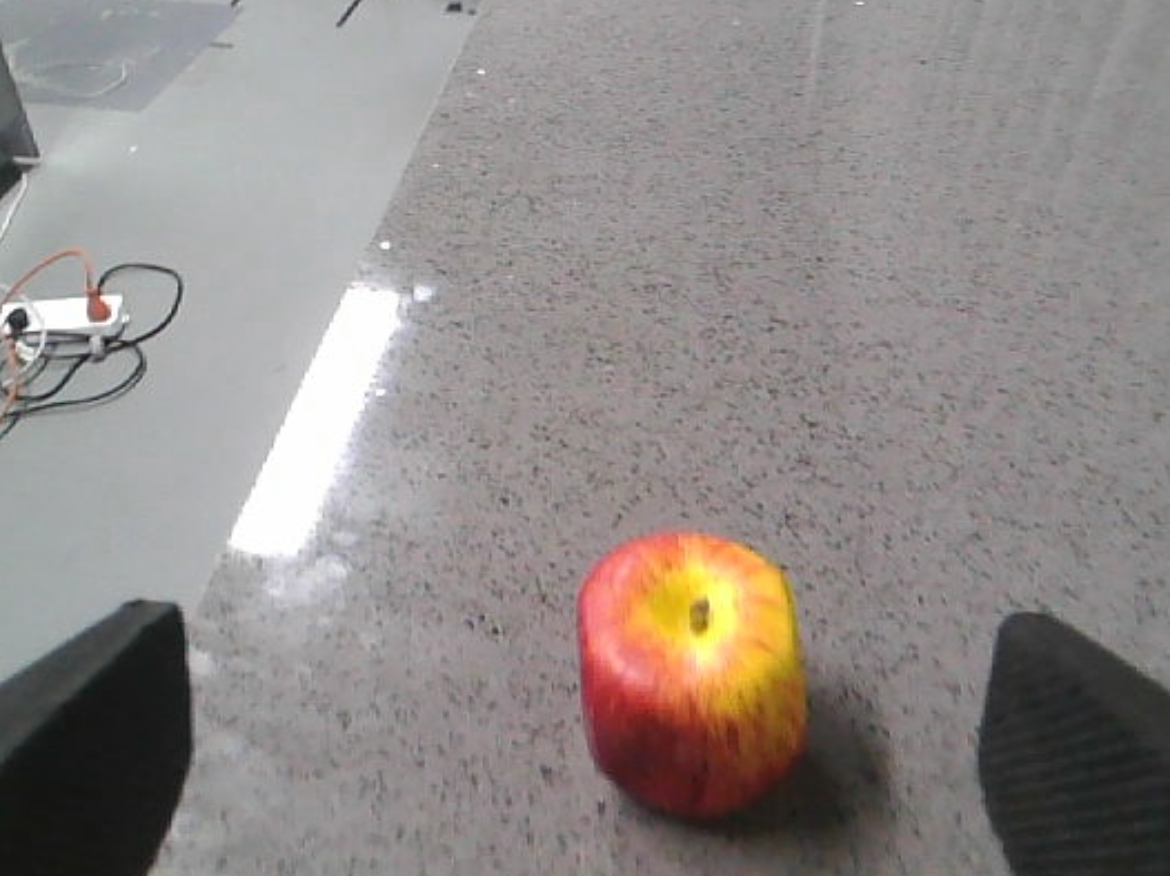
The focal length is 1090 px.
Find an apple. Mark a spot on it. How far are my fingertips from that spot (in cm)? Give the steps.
Where the fingertips would meet: pixel (598, 687), depth ≈ 12.0 cm
Apple: pixel (686, 625), depth ≈ 29.6 cm
Ahead = object depth − fingertip depth = 29.6 − 12.0 = 17.6 cm
Right of the fingertips ≈ 2.4 cm
Down from the fingertips ≈ 2.7 cm
Total distance = √(ahead² + right² + down²) = √(17.6² + 2.4² + 2.7²) = 18.0 cm
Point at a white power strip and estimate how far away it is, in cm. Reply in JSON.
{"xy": [63, 314], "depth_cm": 185.1}
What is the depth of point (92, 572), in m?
1.457
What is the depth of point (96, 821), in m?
0.098
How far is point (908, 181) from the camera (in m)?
0.602
